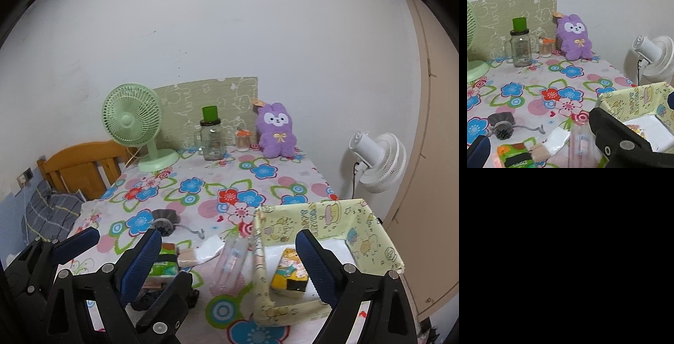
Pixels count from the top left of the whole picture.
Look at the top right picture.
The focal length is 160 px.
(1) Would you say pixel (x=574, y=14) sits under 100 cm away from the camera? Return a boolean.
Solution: true
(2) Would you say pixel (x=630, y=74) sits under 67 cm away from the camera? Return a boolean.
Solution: false
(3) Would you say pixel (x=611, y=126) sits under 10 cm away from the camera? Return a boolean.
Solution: true
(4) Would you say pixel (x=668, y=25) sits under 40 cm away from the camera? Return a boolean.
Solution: false
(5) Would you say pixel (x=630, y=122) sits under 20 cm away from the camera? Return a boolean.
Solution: false
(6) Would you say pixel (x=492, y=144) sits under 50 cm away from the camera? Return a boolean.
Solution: true
